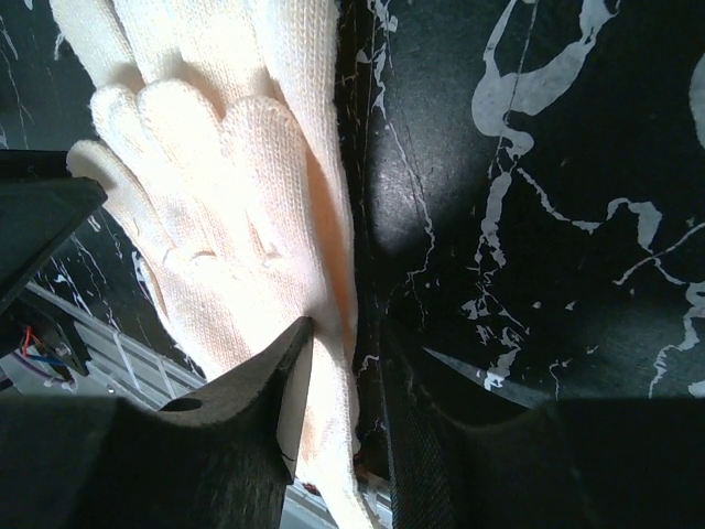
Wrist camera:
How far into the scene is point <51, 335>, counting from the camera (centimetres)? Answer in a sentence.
The z-distance from the camera to point <51, 335> is 36.5 cm.
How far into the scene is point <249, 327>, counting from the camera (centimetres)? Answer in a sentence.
The z-distance from the camera to point <249, 327> is 16.9 cm.
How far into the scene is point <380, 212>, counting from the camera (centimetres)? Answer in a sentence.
The z-distance from the camera to point <380, 212> is 12.8 cm.
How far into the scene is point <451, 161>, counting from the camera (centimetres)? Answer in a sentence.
The z-distance from the camera to point <451, 161> is 10.8 cm.
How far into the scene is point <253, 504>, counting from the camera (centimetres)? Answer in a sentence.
The z-distance from the camera to point <253, 504> is 6.5 cm.
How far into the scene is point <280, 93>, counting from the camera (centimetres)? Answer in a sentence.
The z-distance from the camera to point <280, 93> is 11.3 cm.
